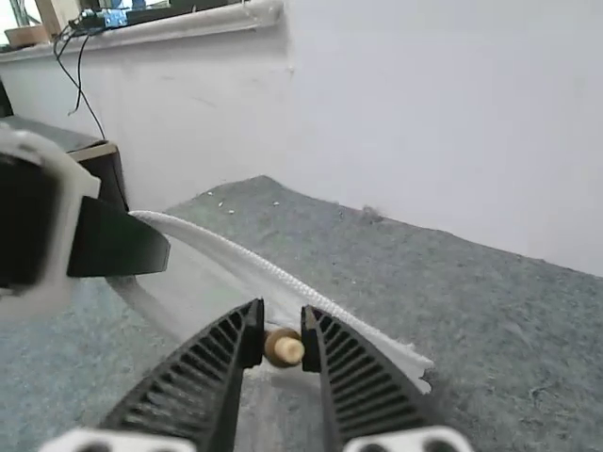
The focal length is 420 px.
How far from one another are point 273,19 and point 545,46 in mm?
353

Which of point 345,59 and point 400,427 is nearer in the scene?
point 400,427

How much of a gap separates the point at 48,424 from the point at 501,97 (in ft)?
1.711

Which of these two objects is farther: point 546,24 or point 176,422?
point 546,24

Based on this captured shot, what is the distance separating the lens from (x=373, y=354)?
103mm

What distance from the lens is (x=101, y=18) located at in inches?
38.11

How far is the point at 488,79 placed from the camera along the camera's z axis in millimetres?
463

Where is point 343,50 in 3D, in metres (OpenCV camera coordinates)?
(0.045, -0.236, 0.569)

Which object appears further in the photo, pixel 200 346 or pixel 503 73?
pixel 503 73

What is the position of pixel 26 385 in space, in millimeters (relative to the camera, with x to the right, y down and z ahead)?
(-242, 136, 363)

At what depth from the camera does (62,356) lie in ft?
1.290

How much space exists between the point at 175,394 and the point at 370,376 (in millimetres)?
42

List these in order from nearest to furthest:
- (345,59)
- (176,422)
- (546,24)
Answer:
(176,422) < (546,24) < (345,59)

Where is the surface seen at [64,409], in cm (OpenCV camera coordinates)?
(-19.6, 14.6, 34.1)

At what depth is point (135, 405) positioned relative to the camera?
83 millimetres

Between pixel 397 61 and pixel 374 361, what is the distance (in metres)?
0.495

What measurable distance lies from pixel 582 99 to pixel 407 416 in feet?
1.468

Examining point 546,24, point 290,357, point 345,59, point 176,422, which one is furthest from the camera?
point 345,59

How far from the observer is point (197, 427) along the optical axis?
3.19 inches

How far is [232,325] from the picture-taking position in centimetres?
11.8

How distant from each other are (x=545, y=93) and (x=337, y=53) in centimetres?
26.7

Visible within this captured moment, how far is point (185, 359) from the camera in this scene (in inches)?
3.90

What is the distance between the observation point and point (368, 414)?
3.37 inches
